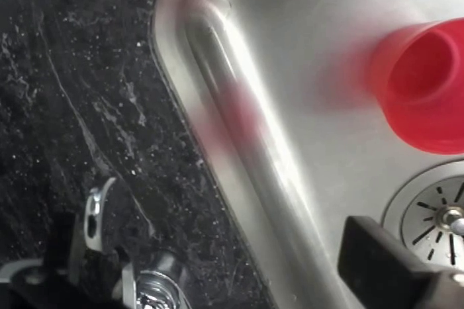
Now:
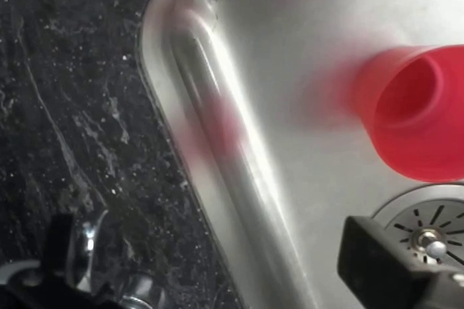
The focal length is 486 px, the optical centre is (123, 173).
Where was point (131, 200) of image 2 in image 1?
[150, 180]
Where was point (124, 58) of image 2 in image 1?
[138, 45]
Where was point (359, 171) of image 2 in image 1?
[379, 150]
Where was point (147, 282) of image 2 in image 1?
[169, 258]
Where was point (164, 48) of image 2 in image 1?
[178, 36]
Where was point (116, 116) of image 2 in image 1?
[133, 100]
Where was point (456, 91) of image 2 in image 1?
out of view
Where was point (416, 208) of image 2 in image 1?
[438, 185]
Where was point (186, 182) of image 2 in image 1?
[202, 161]
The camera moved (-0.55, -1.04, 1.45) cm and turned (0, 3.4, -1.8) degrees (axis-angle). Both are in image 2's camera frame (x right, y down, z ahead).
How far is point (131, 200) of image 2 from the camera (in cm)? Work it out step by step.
In image 1: (150, 180)
Lens distortion: small
Without the rotation = (150, 180) rotated by (0, -3.4, 1.8) degrees = (121, 180)
Shift in y = 180 - 200 = -20 px
Pixels from centre = 180 - 173 = 7 px
Depth = (focal length × move down - pixels from centre × move ahead) / shift = (486 × (-1.04) - 7 × 1.45) / (-20) = (-505.44 - 10.15) / (-20) = -515.59 / (-20) = 25.8 cm
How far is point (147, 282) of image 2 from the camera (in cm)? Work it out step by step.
In image 1: (169, 258)
Lens distortion: small
Without the rotation = (169, 258) rotated by (0, -3.4, 1.8) degrees = (137, 259)
Shift in y = 259 - 282 = -23 px
Pixels from centre = 259 - 173 = 86 px
Depth = (focal length × move down - pixels from centre × move ahead) / shift = (486 × (-1.04) - 86 × 1.45) / (-23) = (-505.44 - 124.7) / (-23) = -630.14 / (-23) = 27.4 cm
